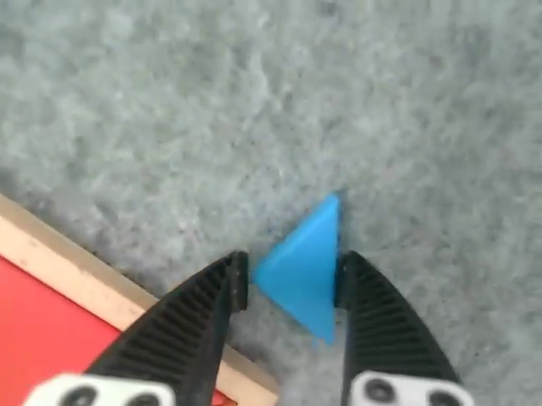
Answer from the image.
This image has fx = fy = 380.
Could you estimate how far the light blue triangle at (303, 276) is from the camera (m)? Round it. -> Approx. 0.13 m
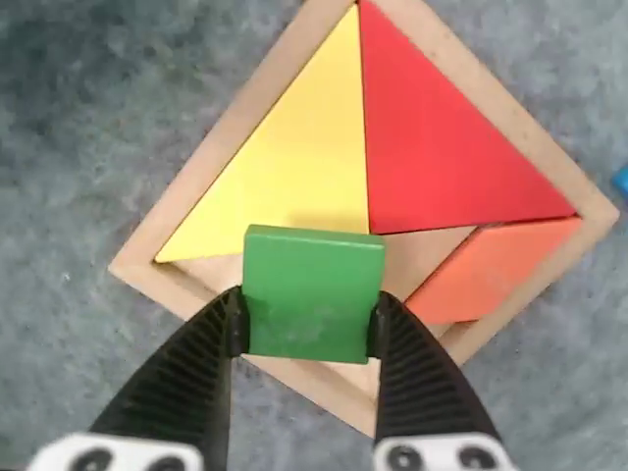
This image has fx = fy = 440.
Could you estimate how far the red triangle at (432, 147) is from the camera (m)? Round it. -> Approx. 0.15 m
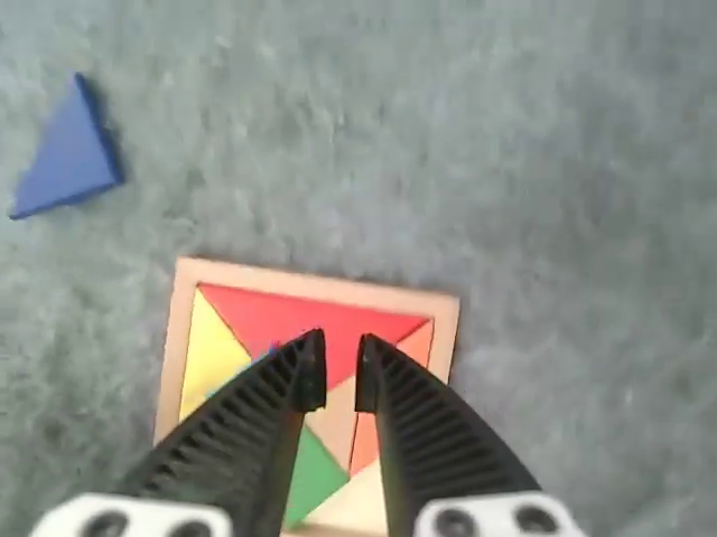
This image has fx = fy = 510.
Could you estimate how far the spot at pixel (404, 167) is from the camera (m)? Round it. -> Approx. 0.23 m
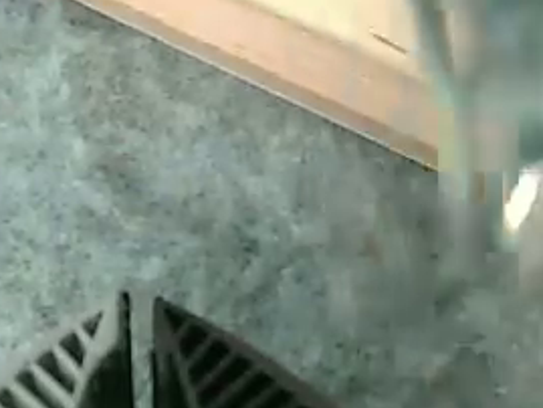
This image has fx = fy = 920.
Could you estimate how far the tray at (249, 21) is from the camera (m)? Round it. -> Approx. 0.14 m
